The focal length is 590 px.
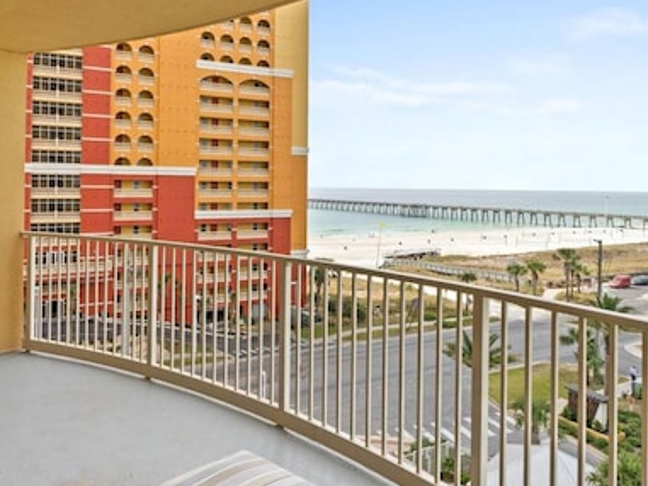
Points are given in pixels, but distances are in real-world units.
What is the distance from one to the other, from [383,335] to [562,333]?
0.90 meters

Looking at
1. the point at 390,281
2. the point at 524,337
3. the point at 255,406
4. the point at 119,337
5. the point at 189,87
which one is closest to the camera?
the point at 524,337

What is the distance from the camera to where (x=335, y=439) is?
3.29 metres

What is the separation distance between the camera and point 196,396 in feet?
13.1

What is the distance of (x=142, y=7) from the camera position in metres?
3.60

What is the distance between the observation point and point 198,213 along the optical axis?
11428 millimetres

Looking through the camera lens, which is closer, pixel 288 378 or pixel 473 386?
pixel 473 386

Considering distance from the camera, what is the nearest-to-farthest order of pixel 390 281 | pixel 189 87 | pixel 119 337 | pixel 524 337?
pixel 524 337, pixel 390 281, pixel 119 337, pixel 189 87

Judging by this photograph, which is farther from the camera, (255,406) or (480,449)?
(255,406)

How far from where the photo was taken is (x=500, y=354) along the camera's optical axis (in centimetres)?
256

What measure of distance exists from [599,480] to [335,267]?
166cm

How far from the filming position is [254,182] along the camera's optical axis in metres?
12.3

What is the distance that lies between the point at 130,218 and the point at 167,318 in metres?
6.21

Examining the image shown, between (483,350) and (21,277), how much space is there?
3923 millimetres

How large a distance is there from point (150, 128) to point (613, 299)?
842cm

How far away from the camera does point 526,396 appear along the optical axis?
248cm

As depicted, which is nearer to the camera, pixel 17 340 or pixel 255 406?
pixel 255 406

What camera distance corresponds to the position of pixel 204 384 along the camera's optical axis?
4.03m

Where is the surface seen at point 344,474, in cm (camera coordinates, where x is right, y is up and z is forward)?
(8, -112, 305)

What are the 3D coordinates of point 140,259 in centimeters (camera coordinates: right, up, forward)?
(-143, -12, 451)

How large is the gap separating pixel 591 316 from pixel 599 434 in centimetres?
73

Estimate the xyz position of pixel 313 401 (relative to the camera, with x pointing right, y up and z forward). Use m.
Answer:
(-0.07, -0.90, 3.52)

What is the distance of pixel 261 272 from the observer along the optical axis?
3.91 meters
